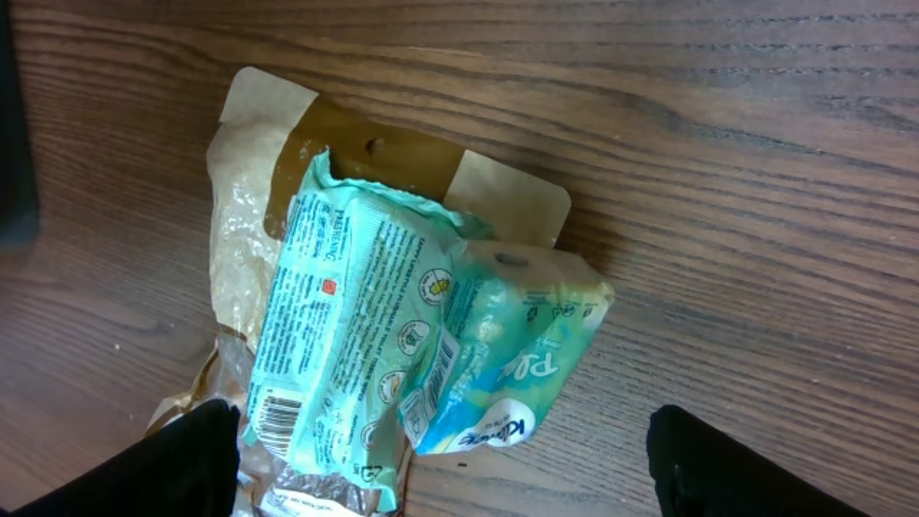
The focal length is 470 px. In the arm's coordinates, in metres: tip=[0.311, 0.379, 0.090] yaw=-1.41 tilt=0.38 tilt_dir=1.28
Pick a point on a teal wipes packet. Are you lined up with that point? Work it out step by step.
Teal wipes packet: at (362, 285)
Going straight down, the gripper lands at: (509, 336)
Gap right in the picture: about -0.055 m
Gap up in the picture: about 0.006 m
Picture right, in the arm's axes = (cos(yaw), sin(yaw)) = (cos(-1.41), sin(-1.41)) = (0.160, -0.987)
Picture up, in the arm's axes = (-sin(yaw), cos(yaw)) = (0.987, 0.160)
Move = gap right * picture right + gap up * picture up = -0.055 * (0.160, -0.987) + 0.006 * (0.987, 0.160) = (-0.003, 0.055) m
Goal = tip + move = (0.311, 0.379) + (-0.003, 0.055) = (0.308, 0.434) m
Length of the move = sqrt((-0.003)^2 + 0.055^2) = 0.055 m
Lined up (within 0.02 m)? 0.055 >= 0.02, so no
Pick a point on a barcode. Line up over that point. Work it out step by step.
Barcode: at (279, 414)
Going straight down, the gripper lands at: (509, 336)
Gap right in the picture: about -0.086 m
Gap up in the picture: about -0.046 m
Picture right, in the arm's axes = (cos(yaw), sin(yaw)) = (cos(-1.41), sin(-1.41)) = (0.160, -0.987)
Picture up, in the arm's axes = (-sin(yaw), cos(yaw)) = (0.987, 0.160)
Move = gap right * picture right + gap up * picture up = -0.086 * (0.160, -0.987) + (-0.046) * (0.987, 0.160) = (-0.059, 0.078) m
Goal = tip + move = (0.311, 0.379) + (-0.059, 0.078) = (0.252, 0.457) m
Length of the move = sqrt((-0.059)^2 + 0.078^2) = 0.098 m
Lined up to begin with (within 0.02 m)? 0.098 >= 0.02, so no
